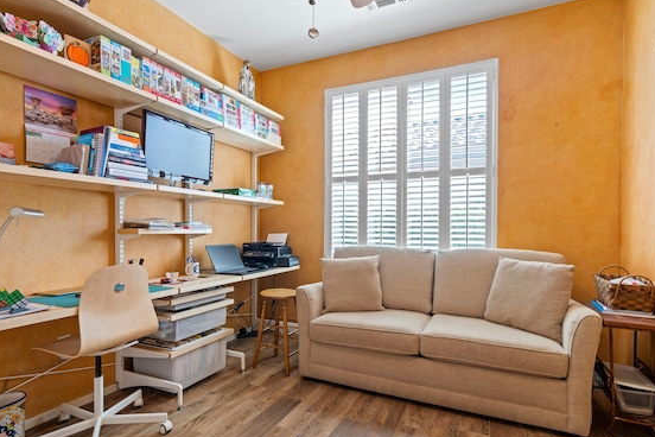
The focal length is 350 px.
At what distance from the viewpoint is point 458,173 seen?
304 centimetres

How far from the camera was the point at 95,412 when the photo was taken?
5.72 ft

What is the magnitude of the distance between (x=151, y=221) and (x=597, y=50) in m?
3.44

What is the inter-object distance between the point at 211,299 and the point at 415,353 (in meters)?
1.46

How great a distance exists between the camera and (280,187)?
381 centimetres

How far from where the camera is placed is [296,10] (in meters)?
2.79

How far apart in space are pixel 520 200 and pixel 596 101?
87 cm

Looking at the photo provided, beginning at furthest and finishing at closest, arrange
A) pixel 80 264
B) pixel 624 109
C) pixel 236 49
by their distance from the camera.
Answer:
pixel 236 49
pixel 624 109
pixel 80 264

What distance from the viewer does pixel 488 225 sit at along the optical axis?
2954 millimetres

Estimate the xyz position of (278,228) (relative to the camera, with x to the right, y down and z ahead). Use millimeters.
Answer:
(-540, 110, 3805)

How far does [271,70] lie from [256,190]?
4.62 ft

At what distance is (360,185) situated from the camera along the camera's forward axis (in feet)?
11.3

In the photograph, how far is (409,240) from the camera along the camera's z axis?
10.5 feet

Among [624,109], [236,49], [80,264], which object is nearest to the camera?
[80,264]

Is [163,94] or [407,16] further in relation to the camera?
[407,16]

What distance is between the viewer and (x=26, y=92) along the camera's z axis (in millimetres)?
1884

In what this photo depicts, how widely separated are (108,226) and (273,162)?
1908 millimetres

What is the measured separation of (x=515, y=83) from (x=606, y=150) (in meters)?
0.84

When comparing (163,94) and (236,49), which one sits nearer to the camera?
(163,94)

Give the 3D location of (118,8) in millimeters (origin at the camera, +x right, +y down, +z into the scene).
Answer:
(-1424, -1422, 2360)

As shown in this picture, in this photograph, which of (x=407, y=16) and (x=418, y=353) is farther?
(x=407, y=16)

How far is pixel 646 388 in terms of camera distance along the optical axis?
1857 mm

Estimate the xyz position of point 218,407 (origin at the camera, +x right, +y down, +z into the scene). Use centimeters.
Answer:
(-67, 117, 214)
